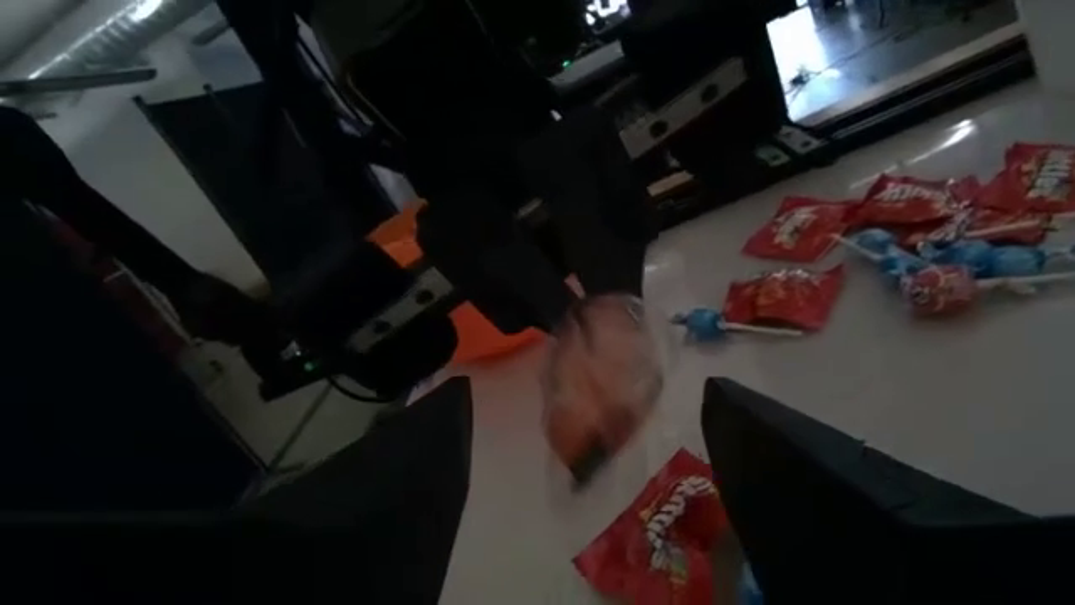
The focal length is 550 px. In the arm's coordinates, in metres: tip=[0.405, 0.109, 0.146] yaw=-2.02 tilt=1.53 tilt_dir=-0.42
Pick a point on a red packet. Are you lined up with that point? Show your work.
Red packet: pixel (644, 563)
Going straight down, the gripper lands: below the picture
Offset right in the picture ≈ -0.034 m
Offset up in the picture ≈ 0.080 m
Picture right, in the arm's axes = (cos(yaw), sin(yaw)) = (cos(-2.02), sin(-2.02)) = (-0.434, -0.901)
Picture up, in the arm's axes = (-sin(yaw), cos(yaw)) = (0.901, -0.434)
Move = offset right × picture right + offset up × picture up = -0.034 × (-0.434, -0.901) + 0.080 × (0.901, -0.434) = (0.087, -0.004) m
Goal = tip + move = (0.405, 0.109) + (0.087, -0.004) = (0.492, 0.105) m
Length of the move = √(0.087² + (-0.004)²) = 0.087 m
Lined up (within 0.02 m)? 0.087 ≥ 0.02, so no
